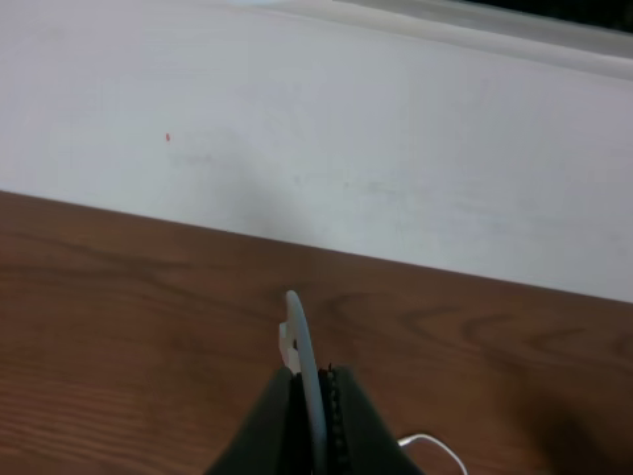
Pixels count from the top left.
Looking through the camera, the surface at x=137, y=422 is about 19 inches away.
In camera coordinates, the surface at x=385, y=214 has a depth of 25 inches.
The distance between the lens and the surface at x=63, y=82 is 21 inches.
